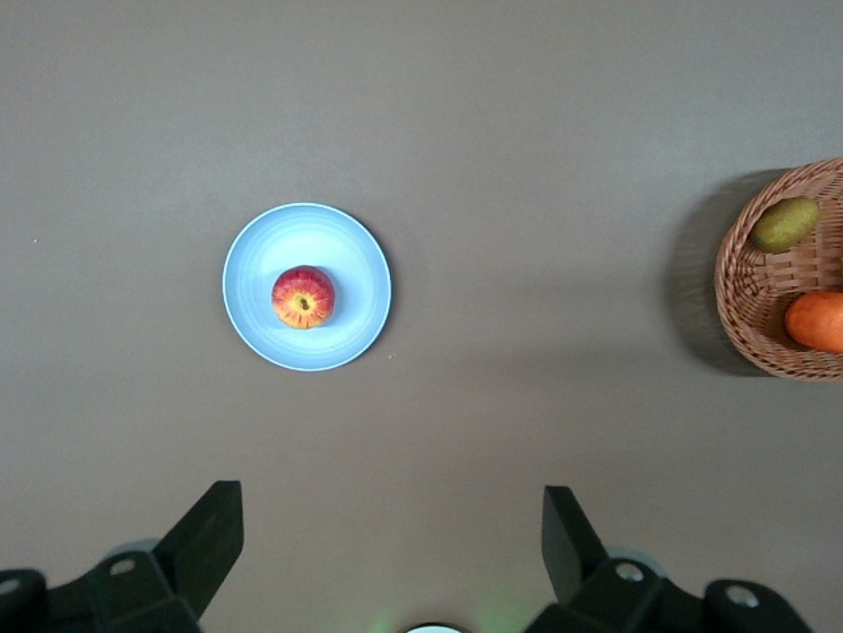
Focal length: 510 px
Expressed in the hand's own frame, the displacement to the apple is 124 millimeters left, 62 millimeters up and 401 millimeters forward.
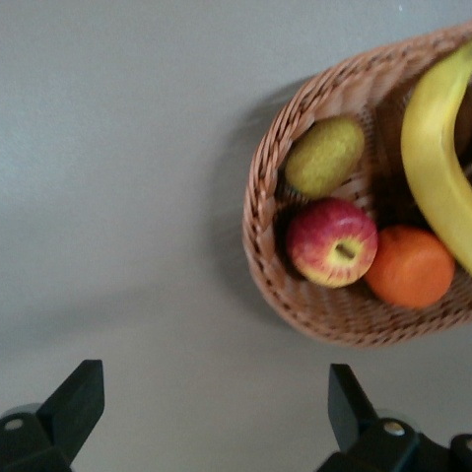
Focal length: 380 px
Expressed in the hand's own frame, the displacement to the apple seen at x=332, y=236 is 79 millimeters right, 55 millimeters up and 130 millimeters forward.
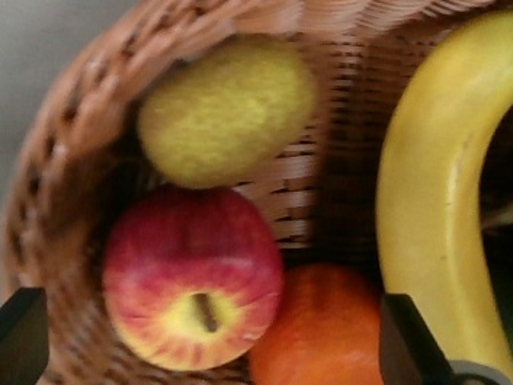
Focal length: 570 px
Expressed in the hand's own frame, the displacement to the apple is 10 millimeters left, 8 millimeters up and 36 millimeters forward.
